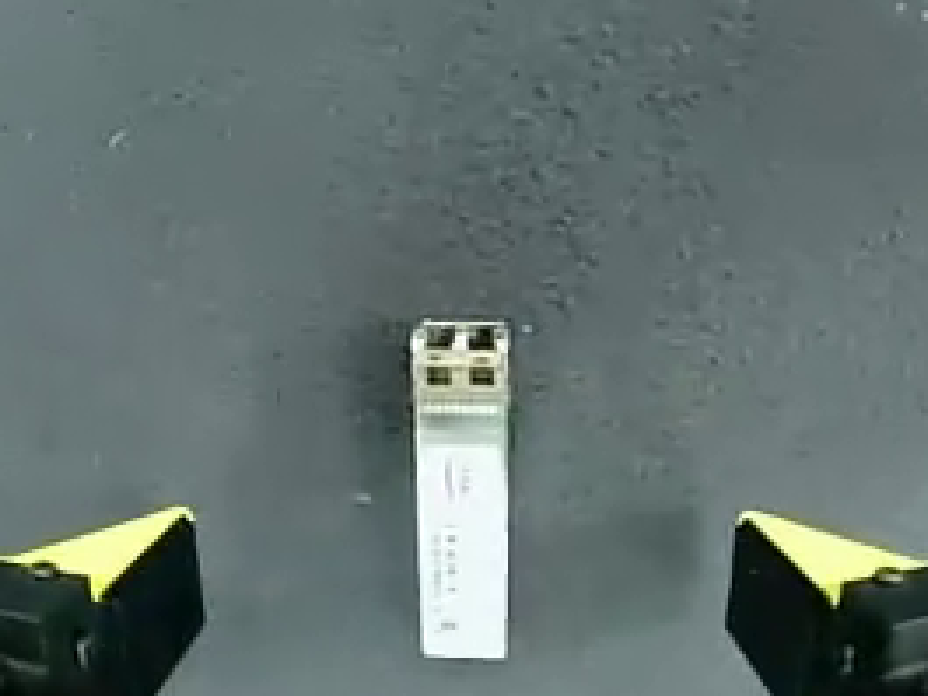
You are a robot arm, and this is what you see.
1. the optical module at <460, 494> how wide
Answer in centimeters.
1.3
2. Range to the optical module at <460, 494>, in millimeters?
104
